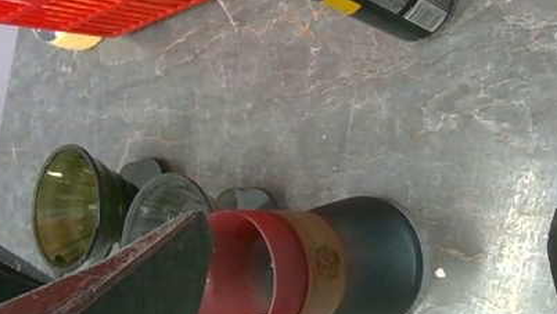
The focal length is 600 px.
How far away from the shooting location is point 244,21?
0.52m

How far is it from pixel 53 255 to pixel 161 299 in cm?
46.0

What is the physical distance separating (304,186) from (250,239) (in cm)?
11.4

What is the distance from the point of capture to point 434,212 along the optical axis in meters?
0.38

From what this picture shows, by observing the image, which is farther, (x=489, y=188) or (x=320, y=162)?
(x=320, y=162)

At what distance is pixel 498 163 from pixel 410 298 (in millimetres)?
104

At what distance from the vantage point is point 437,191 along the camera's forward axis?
1.246 feet

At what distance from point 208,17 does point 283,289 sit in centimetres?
32.6

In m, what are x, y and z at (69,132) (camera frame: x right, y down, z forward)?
(-0.222, -0.027, 0.699)

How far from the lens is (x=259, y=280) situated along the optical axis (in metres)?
0.36

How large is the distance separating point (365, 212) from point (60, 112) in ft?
1.50

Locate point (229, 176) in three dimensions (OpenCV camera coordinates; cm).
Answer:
(-3.9, 1.6, 51.8)

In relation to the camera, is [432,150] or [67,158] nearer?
[432,150]

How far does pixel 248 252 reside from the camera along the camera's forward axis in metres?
0.36

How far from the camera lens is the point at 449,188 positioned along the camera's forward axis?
374mm

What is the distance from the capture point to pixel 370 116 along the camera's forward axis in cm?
42.2

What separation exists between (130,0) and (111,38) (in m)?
0.12

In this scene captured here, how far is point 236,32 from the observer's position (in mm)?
527

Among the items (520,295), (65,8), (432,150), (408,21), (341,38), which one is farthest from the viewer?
(65,8)

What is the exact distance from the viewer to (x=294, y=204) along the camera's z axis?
0.47 m

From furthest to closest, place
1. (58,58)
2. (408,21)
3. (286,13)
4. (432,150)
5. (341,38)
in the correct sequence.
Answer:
(58,58), (286,13), (341,38), (432,150), (408,21)

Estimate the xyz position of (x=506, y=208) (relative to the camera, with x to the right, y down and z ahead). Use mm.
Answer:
(139, 31, 346)

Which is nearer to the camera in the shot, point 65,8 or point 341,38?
point 341,38
